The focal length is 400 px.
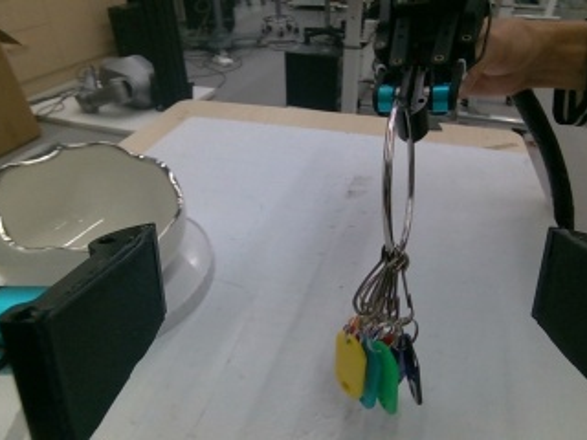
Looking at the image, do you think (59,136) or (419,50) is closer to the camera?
(419,50)

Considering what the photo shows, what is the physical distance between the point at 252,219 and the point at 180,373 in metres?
0.19

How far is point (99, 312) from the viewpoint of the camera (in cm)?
6.6

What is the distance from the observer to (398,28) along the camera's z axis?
26.4 cm

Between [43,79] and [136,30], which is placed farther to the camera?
[136,30]

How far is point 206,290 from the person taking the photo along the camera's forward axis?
33.7 cm

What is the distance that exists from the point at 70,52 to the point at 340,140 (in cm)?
254.1

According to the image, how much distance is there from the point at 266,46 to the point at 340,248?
3.74 meters

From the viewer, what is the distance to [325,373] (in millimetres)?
274

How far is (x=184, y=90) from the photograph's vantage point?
1.42m

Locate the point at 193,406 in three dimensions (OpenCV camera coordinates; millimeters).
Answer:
(-64, 120, 256)

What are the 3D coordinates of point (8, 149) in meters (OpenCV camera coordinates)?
(-1.282, -0.318, 1.815)

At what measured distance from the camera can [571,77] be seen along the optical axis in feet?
1.02

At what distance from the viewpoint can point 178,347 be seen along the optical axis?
0.962 feet

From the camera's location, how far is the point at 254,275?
1.167 feet

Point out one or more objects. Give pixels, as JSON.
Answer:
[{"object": "large metal key ring", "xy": [398, 173]}]

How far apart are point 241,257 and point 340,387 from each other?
6.21 inches

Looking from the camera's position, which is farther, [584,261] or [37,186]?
[37,186]
